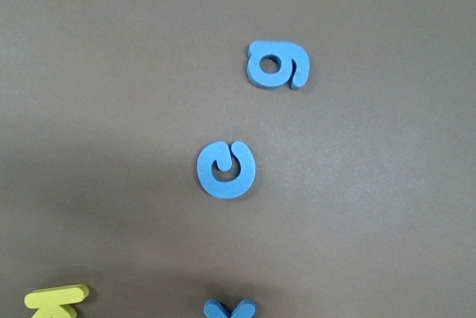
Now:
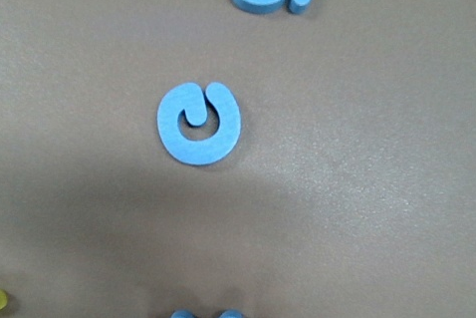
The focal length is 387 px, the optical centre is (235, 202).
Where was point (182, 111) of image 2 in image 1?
[214, 161]
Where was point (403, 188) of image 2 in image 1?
[369, 214]
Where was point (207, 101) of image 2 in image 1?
[232, 154]
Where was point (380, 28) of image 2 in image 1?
[355, 100]
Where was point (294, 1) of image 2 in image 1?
[293, 83]
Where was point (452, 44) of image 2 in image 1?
[406, 112]
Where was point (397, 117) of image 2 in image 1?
[366, 163]
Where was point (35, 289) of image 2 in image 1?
[109, 284]
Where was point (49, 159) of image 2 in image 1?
[118, 192]
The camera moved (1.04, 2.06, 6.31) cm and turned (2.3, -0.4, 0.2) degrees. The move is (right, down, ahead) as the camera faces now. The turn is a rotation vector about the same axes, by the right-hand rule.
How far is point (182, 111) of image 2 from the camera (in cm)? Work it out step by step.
Same point in image 1: (214, 161)
Lens distortion: small
Without the rotation = (214, 161) rotated by (-2.3, 0.4, -0.2) degrees = (217, 177)
Disparity in y = 177 − 111 = 66 px
Pixels from centre = 177 − 202 = -25 px
Depth = (focal length × move down − pixels from centre × move ahead) / disparity = (387 × 2.06 − (-25) × 6.31) / 66 = (797.22 − (-157.75)) / 66 = 954.97 / 66 = 14.5 cm
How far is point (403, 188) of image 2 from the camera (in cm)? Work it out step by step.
Same point in image 1: (369, 214)
Lens distortion: small
Without the rotation = (369, 214) rotated by (-2.3, 0.4, -0.2) degrees = (372, 229)
Disparity in y = 229 − 188 = 41 px
Pixels from centre = 229 − 202 = 27 px
Depth = (focal length × move down − pixels from centre × move ahead) / disparity = (387 × 2.06 − 27 × 6.31) / 41 = (797.22 − 170.37) / 41 = 626.85 / 41 = 15.3 cm
